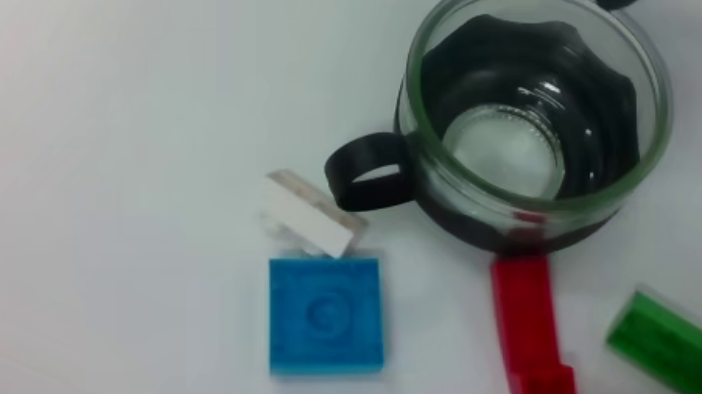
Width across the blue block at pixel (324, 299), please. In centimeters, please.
3.2

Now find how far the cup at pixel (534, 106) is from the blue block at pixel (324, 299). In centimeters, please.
9.5

